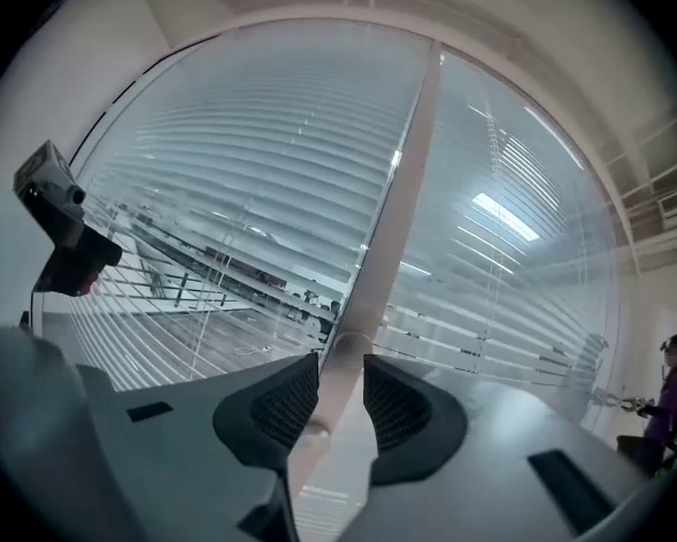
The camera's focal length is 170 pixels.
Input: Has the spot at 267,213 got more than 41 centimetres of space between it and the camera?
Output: no
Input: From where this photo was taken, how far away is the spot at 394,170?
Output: around 16.9 centimetres
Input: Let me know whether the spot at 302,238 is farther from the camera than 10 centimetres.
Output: yes
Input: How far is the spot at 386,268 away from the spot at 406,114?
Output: around 25.2 centimetres
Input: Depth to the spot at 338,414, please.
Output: around 13.4 centimetres
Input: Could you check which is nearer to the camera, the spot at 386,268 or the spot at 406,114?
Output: the spot at 386,268
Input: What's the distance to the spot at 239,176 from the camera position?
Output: around 19.4 centimetres
